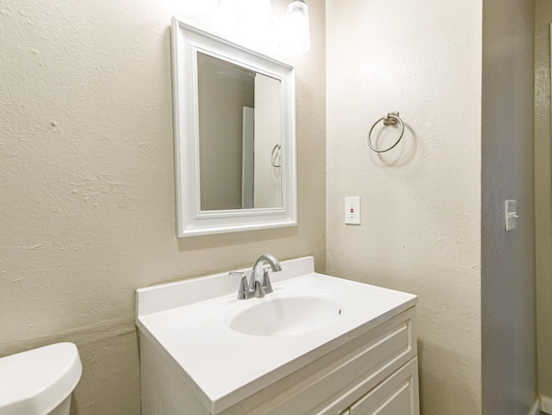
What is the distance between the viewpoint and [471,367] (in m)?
0.94

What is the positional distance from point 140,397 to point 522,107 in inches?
75.1

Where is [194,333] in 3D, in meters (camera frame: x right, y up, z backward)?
(-0.20, -0.31, -0.69)

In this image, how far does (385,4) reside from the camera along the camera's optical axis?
1.13 metres

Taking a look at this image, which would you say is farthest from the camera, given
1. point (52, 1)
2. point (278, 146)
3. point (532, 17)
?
point (532, 17)

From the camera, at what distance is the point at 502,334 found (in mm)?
1095

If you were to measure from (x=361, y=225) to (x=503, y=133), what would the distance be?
61 centimetres

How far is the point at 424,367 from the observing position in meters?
1.04

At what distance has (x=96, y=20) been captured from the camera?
72 cm

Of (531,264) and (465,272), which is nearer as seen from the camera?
(465,272)

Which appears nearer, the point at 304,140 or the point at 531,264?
the point at 304,140

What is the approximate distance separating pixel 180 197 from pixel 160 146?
17 cm

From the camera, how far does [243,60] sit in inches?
40.2

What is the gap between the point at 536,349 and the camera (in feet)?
5.04

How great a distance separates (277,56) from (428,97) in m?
0.59

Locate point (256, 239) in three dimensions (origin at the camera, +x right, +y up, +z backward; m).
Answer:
(-0.08, -0.12, -1.08)

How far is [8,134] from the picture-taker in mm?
610

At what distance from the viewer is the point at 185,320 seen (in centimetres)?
77

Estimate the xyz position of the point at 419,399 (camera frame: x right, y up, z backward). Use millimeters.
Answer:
(517, -696, -1038)

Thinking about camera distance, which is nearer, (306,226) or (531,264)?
(306,226)

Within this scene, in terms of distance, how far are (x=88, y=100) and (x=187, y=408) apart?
77 centimetres

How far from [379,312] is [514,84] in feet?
3.82

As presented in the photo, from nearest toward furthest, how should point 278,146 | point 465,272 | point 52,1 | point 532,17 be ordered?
point 52,1, point 465,272, point 278,146, point 532,17
